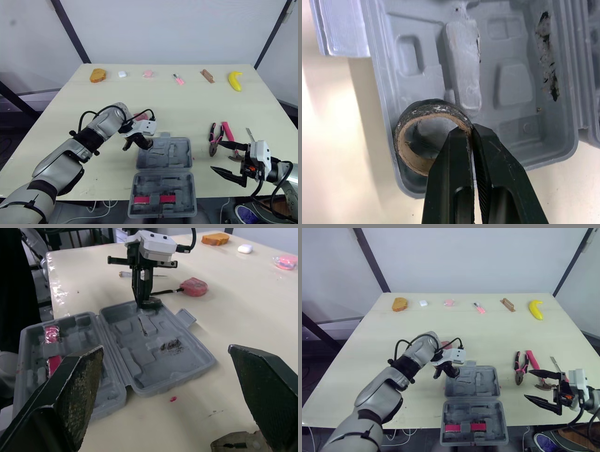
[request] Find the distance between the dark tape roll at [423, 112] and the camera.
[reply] Approx. 0.090 m
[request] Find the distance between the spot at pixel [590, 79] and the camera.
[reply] Approx. 0.125 m
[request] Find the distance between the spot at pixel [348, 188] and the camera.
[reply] Approx. 0.105 m
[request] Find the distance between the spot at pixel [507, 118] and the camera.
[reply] Approx. 0.120 m
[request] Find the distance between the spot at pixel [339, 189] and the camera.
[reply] Approx. 0.104 m
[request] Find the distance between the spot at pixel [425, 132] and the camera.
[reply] Approx. 0.104 m
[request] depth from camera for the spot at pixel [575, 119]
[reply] Approx. 0.126 m
